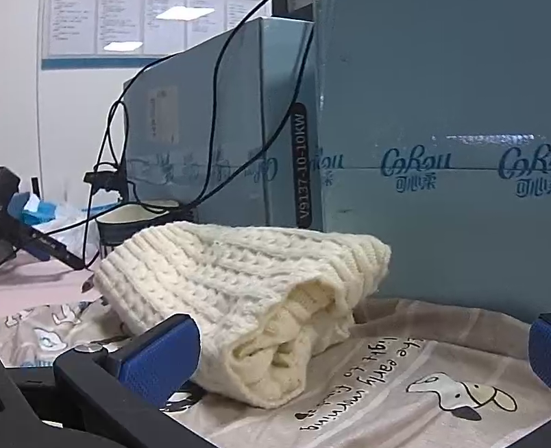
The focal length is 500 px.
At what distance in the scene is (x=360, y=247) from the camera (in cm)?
30.3

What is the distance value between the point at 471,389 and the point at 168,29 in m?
2.22

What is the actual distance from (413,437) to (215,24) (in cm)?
234.0

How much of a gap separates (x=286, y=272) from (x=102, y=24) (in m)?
2.03

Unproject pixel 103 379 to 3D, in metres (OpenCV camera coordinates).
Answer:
(-0.031, 0.027, 0.083)

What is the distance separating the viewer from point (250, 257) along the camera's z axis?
1.189ft

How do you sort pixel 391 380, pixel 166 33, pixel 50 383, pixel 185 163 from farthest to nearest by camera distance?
pixel 166 33, pixel 185 163, pixel 391 380, pixel 50 383

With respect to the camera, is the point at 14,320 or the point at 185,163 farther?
the point at 185,163

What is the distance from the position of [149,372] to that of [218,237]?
0.31 metres

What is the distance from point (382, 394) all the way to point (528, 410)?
0.08m

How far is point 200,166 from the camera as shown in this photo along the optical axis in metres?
0.58

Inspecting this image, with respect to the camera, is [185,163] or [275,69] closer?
[275,69]

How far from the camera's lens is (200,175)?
22.79 inches

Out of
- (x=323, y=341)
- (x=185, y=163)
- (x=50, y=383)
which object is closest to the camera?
(x=50, y=383)

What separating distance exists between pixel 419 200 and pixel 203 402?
18.8 cm

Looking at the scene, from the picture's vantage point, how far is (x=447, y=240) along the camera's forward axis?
0.32 m

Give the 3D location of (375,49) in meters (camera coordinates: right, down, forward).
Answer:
(0.067, -0.120, 0.334)

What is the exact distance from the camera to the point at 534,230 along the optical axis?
27.2 cm

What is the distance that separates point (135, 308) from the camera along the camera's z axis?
1.227 ft

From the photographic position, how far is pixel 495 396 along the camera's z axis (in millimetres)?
249

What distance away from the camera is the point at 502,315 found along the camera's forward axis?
28.8 centimetres

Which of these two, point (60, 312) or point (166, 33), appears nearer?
point (60, 312)

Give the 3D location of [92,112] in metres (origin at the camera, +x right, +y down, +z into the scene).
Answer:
(-0.775, -0.450, 2.021)
